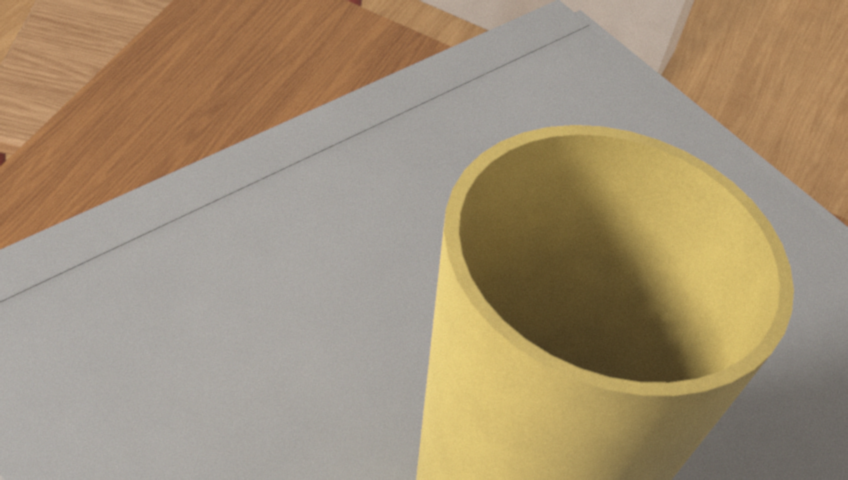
Prompt: Based on this photo, what's the distance between point (505, 316) and point (637, 38) in cm? Number only.
Response: 238.6

Prompt: Say the depth of point (683, 108). Report lengths in cm. Number only.
Response: 49.0

Prompt: Where along the depth axis is point (774, 234), counting from the camera in cm? Number only.
Response: 30.6

Prompt: Can you tell me whether point (637, 38) or point (673, 187) is closer to the camera?
Response: point (673, 187)

